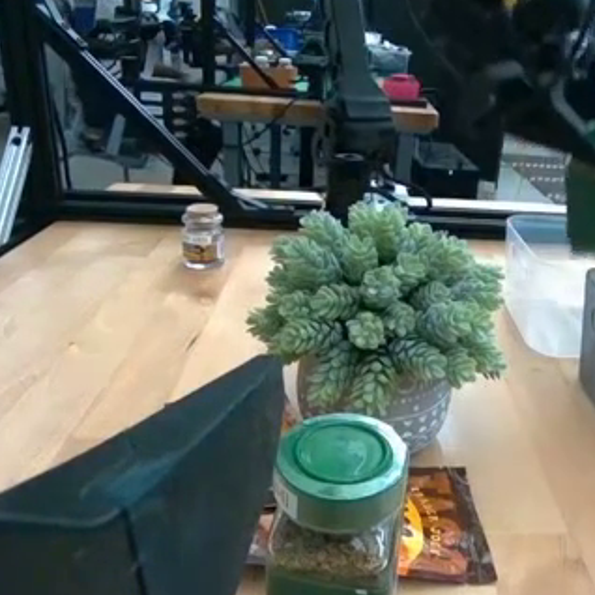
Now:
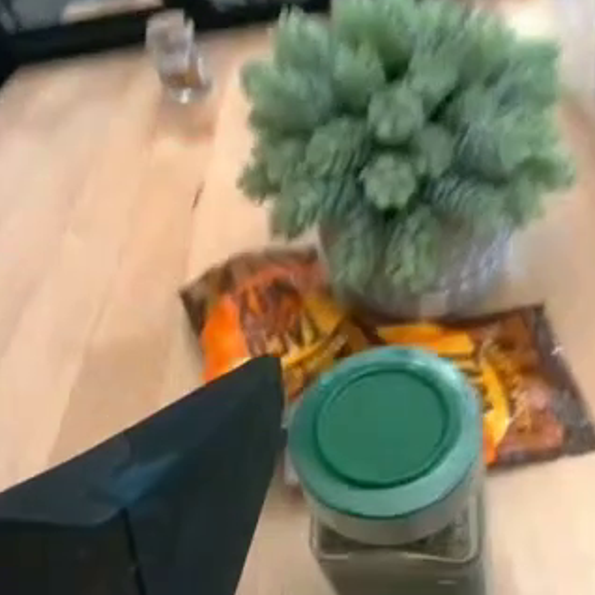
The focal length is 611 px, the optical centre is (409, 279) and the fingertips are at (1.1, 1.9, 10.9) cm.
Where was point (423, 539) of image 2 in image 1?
[353, 539]
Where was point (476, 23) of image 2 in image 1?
[447, 242]
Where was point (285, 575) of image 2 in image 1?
out of view
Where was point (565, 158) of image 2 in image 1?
[499, 349]
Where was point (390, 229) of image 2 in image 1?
[359, 368]
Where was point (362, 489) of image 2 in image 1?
[321, 482]
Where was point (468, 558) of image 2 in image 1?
[381, 568]
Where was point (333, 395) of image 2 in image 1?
[310, 432]
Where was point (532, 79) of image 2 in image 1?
[480, 287]
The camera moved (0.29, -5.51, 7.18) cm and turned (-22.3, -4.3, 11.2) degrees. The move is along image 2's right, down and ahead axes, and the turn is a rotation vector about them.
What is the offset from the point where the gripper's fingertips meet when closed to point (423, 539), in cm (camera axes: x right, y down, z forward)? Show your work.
In image 1: (353, 539)
Lens distortion: small
With the camera's turn undone = (353, 539) rotated by (22.3, 4.3, -11.2) degrees = (427, 289)
Disparity in y = 289 − 539 = -250 px
Pixels from centre = 289 − 279 = 10 px
Depth = (focal length × move down − pixels from centre × move ahead) ÷ disparity = (611 × (-5.51) − 10 × 7.18) ÷ (-250) = (-3366.61 − 71.8) ÷ (-250) = -3438.41 ÷ (-250) = 13.8 cm
Right of the camera = (x − centre x) × depth ÷ focal length = (423 − 409) × 13.8 ÷ 611 = 0.3 cm
Down from the camera = (y − centre y) × depth ÷ focal length = (539 − 279) × 13.8 ÷ 611 = 5.9 cm
From the fingertips = (right, down, depth) − fingertips = (0.3, 5.9, 13.8) − (1.1, 1.9, 10.9) = (-0.8, 4.0, 2.9) cm
Between the fingers? no
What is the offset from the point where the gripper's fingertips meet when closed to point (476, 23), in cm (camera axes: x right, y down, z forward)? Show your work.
In image 1: (447, 242)
Lens distortion: small
With the camera's turn undone = (447, 242) rotated by (22.3, 4.3, -11.2) degrees = (466, -28)
Disparity in y = -28 − 23 = -51 px
Pixels from centre = -28 − 279 = -307 px
Depth = (focal length × move down − pixels from centre × move ahead) ÷ disparity = (611 × (-5.51) − (-307) × 7.18) ÷ (-51) = (-3366.61 − (-2204.26)) ÷ (-51) = -1162.35 ÷ (-51) = 22.8 cm
Right of the camera = (x − centre x) × depth ÷ focal length = (476 − 409) × 22.8 ÷ 611 = 2.5 cm
Down from the camera = (y − centre y) × depth ÷ focal length = (23 − 279) × 22.8 ÷ 611 = -9.6 cm
From the fingertips = (right, down, depth) − fingertips = (2.5, -9.6, 22.8) − (1.1, 1.9, 10.9) = (1.4, -11.5, 11.9) cm
Between the fingers? no
